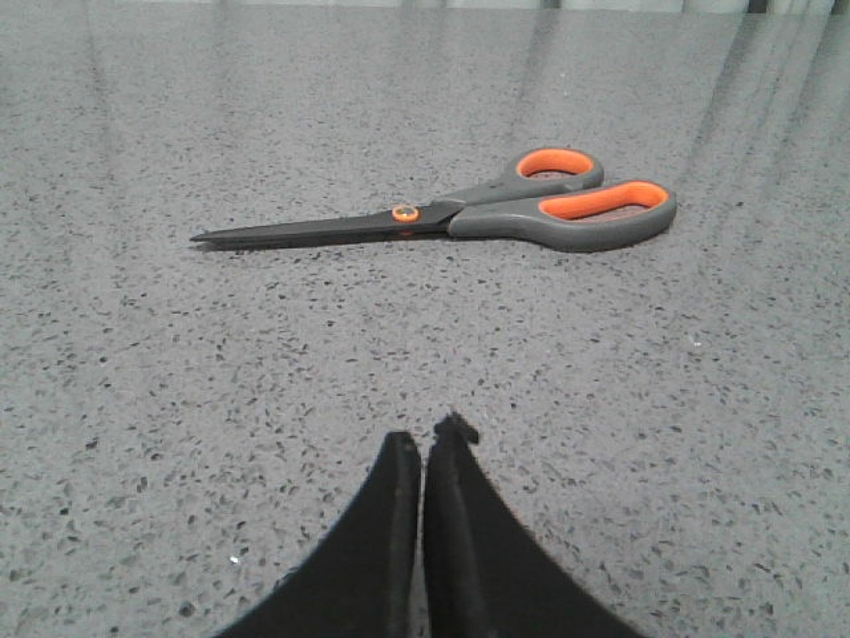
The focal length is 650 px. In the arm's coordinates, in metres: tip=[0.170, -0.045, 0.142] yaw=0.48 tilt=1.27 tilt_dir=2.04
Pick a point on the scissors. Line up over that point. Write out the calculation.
Scissors: at (464, 214)
Spot straight below the gripper: (411, 595)
Offset right in the picture ≈ 0.018 m
Offset up in the picture ≈ 0.153 m
Picture right, in the arm's axes = (cos(yaw), sin(yaw)) = (cos(0.48), sin(0.48)) = (0.887, 0.462)
Picture up, in the arm's axes = (-sin(yaw), cos(yaw)) = (-0.462, 0.887)
Move = offset right × picture right + offset up × picture up = 0.018 × (0.887, 0.462) + 0.153 × (-0.462, 0.887) = (-0.055, 0.144) m
New position = tip + move = (0.170, -0.045) + (-0.055, 0.144) = (0.115, 0.099) m
Length of the move = √((-0.055)² + 0.144²) = 0.154 m
Lined up to begin with (within 0.02 m)? 0.154 ≥ 0.02, so no
